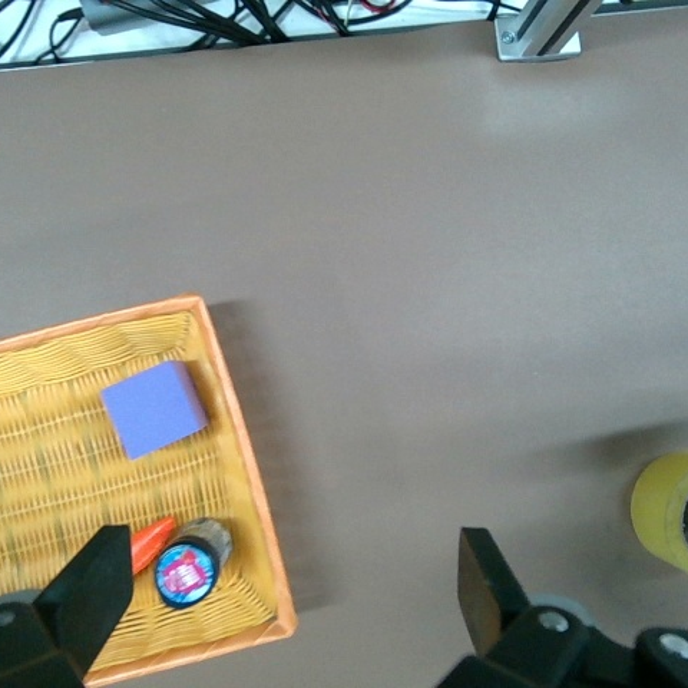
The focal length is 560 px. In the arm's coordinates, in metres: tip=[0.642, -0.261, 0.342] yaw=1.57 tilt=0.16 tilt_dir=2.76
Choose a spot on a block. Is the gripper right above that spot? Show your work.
Block: at (152, 407)
Going straight down, the gripper lands at: (297, 443)
Error right in the image ≈ -0.113 m
Error up in the image ≈ 0.037 m
Image right, in the arm's axes = (cos(yaw), sin(yaw)) = (cos(1.57), sin(1.57)) = (0.001, 1.000)
Image up, in the arm's axes = (-sin(yaw), cos(yaw)) = (-1.000, 0.001)
Move = error right · image right + error up · image up = -0.113 · (0.001, 1.000) + 0.037 · (-1.000, 0.001) = (-0.037, -0.113) m
New position = tip + move = (0.642, -0.261) + (-0.037, -0.113) = (0.605, -0.374) m
Length of the move = √((-0.037)² + (-0.113)²) = 0.119 m
Lined up (within 0.02 m)? 0.119 ≥ 0.02, so no
